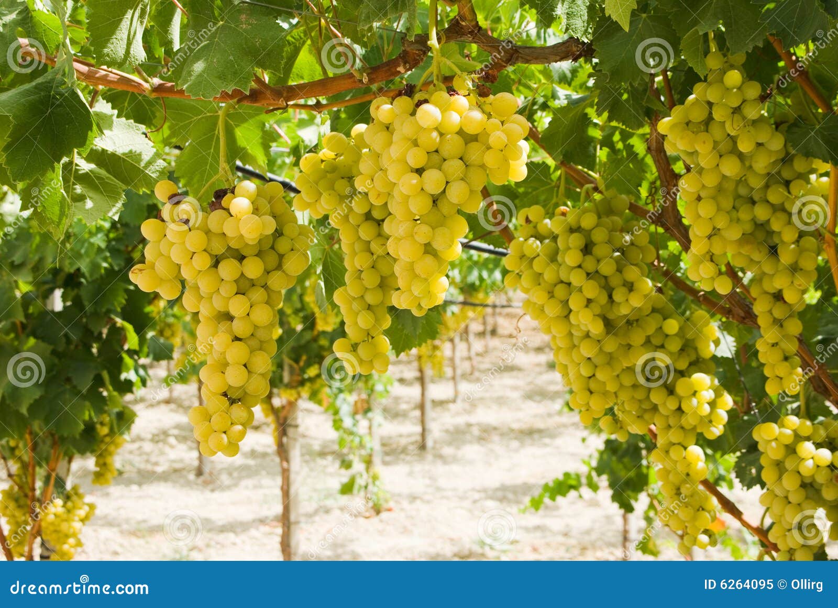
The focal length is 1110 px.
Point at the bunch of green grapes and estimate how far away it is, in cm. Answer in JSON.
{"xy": [625, 343], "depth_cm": 94.4}
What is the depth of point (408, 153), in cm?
71.4
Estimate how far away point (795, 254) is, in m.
0.888
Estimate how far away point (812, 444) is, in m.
0.954
